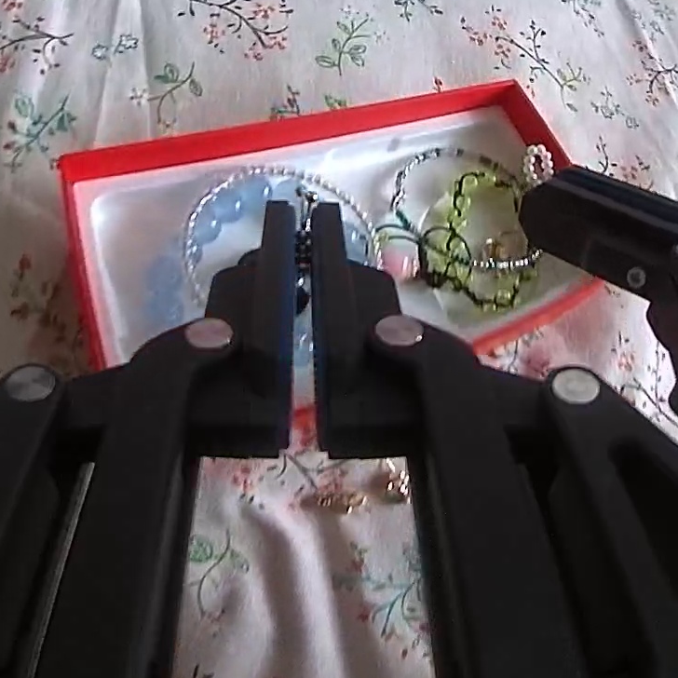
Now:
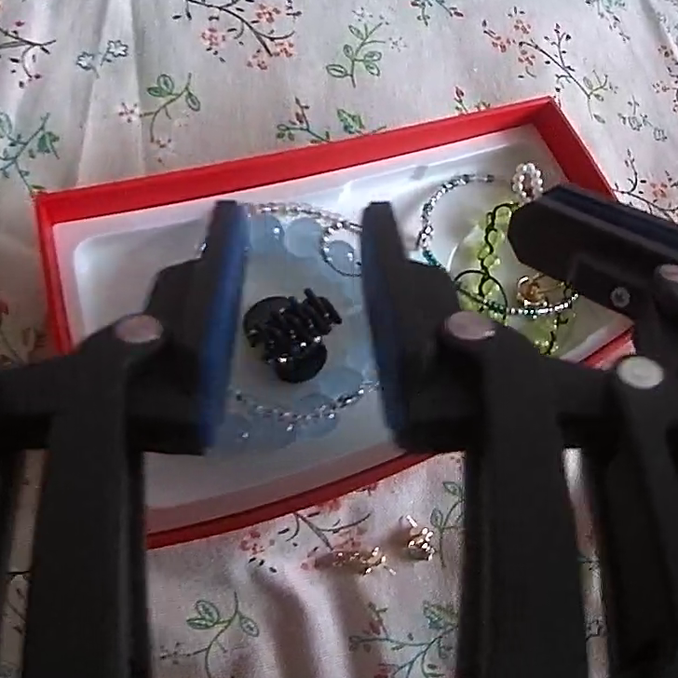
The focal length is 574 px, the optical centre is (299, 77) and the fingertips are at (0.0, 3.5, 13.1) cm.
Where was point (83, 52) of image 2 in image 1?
[97, 44]
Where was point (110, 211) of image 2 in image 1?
[121, 172]
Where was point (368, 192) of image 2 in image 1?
[348, 160]
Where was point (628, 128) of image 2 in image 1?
[600, 116]
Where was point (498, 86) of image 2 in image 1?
[475, 76]
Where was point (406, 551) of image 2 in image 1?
[385, 494]
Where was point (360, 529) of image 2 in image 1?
[343, 471]
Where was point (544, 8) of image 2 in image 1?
[521, 6]
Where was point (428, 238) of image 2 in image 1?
[401, 201]
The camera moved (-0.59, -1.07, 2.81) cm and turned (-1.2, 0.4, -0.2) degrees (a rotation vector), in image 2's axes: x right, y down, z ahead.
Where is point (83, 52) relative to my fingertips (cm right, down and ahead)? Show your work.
Match in image 1: (97, 44)
Lens distortion: small
Without the rotation = (97, 44) rotated by (1.2, -0.4, 0.2) degrees = (92, 31)
Parallax in y = 31 - 52 = -21 px
Pixels from centre = 31 - 77 = -46 px
Depth = (focal length * move down - pixels from centre * move ahead) / parallax = (574 * (-1.07) - (-46) * 2.81) / (-21) = (-614.18 - (-129.26)) / (-21) = -484.92 / (-21) = 23.1 cm
Right of the camera ≈ -9.1 cm
Down from the camera ≈ -1.1 cm
Offset = (right, down, depth) - fingertips = (-9.1, -1.1, 23.1) - (0.0, 3.5, 13.1) = (-9.1, -4.6, 10.0) cm
Would the fingertips close on that exact spot? no
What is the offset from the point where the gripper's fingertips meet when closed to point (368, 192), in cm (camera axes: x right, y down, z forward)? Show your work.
Match in image 1: (348, 160)
Lens distortion: small
Without the rotation = (348, 160) rotated by (1.2, -0.4, 0.2) degrees = (344, 148)
Parallax in y = 148 - 192 = -44 px
Pixels from centre = 148 - 77 = 71 px
Depth = (focal length * move down - pixels from centre * move ahead) / parallax = (574 * (-1.07) - 71 * 2.81) / (-44) = (-614.18 - 199.51) / (-44) = -813.69 / (-44) = 18.5 cm
Right of the camera = (x - centre x) * depth / focal length = (368 - 299) * 18.5 / 574 = 2.2 cm
Down from the camera = (y - centre y) * depth / focal length = (192 - 77) * 18.5 / 574 = 3.7 cm
Offset = (right, down, depth) - fingertips = (2.2, 3.7, 18.5) - (0.0, 3.5, 13.1) = (2.2, 0.2, 5.4) cm
Would the fingertips close on that exact spot? no
